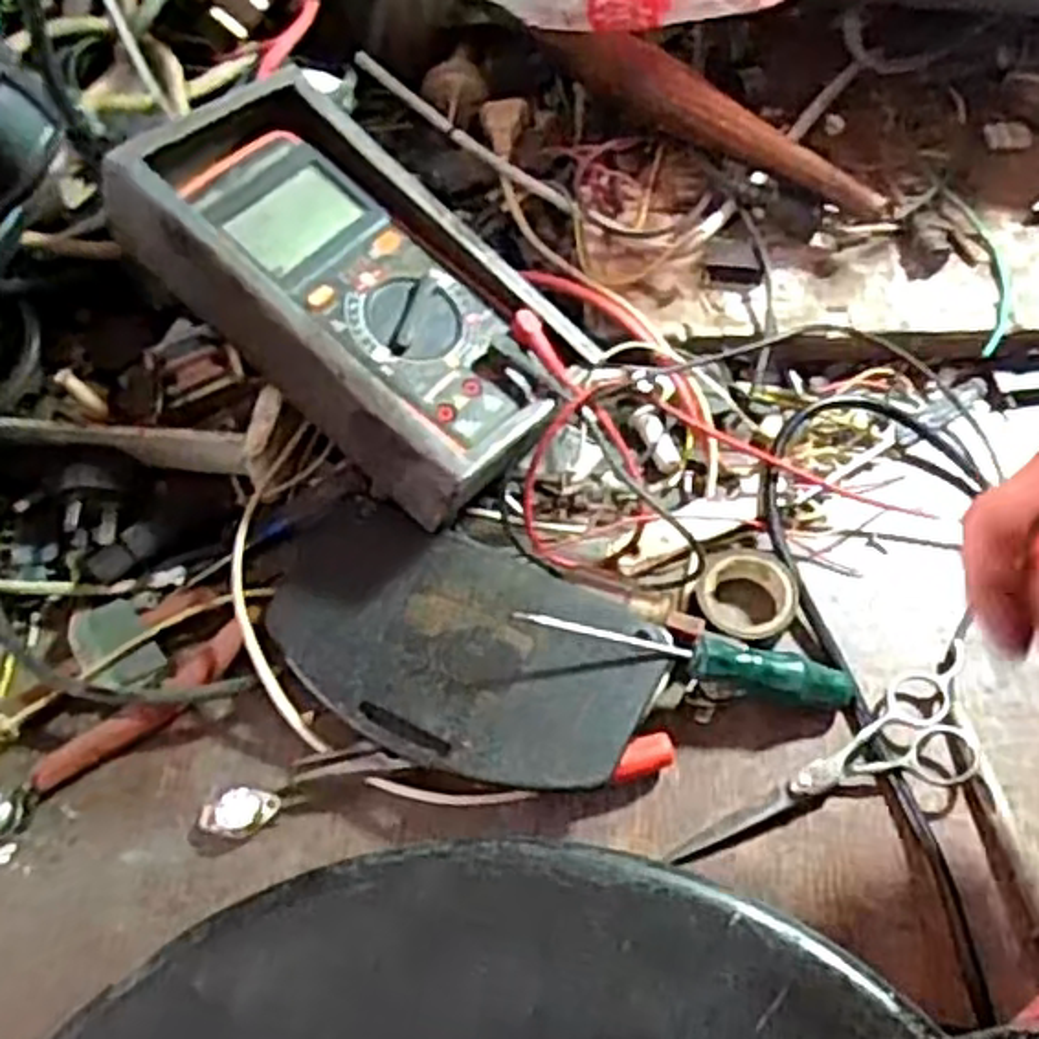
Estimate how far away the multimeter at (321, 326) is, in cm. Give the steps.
Opposite edges: (147, 130), (505, 465)
Physical span across the line of sight ≈ 21.8 cm
Span in the image = sqrt((505 - 147)^2 + (465 - 130)^2) = 490 px
Focal length ≈ 1040 px
Depth = focal length * physical span / span in the image = 1040 * 21.8 / 490 = 46.3 cm
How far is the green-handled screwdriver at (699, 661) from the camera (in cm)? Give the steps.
Opposite edges: (513, 615), (855, 691)
Physical span across the line of sight ≈ 14.3 cm
Span in the image = sqrt((855 - 513)^2 + (691 - 615)^2) = 350 px
Depth = focal length * physical span / span in the image = 1040 * 14.3 / 350 = 42.5 cm
